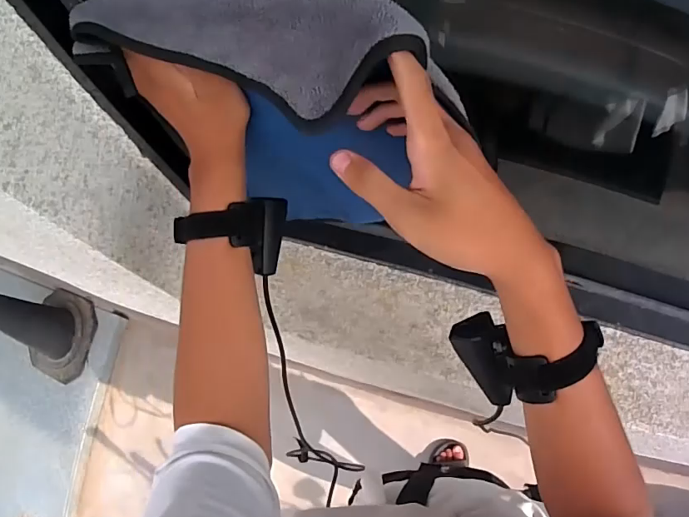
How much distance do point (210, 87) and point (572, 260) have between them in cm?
43.0

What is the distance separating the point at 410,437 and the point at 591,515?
44.14 inches

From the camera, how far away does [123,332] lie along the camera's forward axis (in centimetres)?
167.1

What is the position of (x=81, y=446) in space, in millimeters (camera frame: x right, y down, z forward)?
(-937, 615, 1528)

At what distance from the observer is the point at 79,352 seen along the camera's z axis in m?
1.58

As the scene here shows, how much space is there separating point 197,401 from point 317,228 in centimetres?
26.6

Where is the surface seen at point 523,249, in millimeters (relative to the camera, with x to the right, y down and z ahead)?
(106, -6, 290)

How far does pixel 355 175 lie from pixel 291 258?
33.3cm

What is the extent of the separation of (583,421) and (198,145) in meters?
0.36

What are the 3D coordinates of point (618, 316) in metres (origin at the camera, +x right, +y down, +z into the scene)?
(0.307, 0.060, 0.514)

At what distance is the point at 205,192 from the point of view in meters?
0.41

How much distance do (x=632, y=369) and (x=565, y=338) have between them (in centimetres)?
29.4

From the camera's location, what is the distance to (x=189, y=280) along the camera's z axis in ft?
1.32

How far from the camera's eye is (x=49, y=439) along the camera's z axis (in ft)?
4.97

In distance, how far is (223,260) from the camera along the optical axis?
0.40 metres

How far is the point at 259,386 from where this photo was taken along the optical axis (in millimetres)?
397

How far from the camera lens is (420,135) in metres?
0.28

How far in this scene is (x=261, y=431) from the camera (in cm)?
39.0
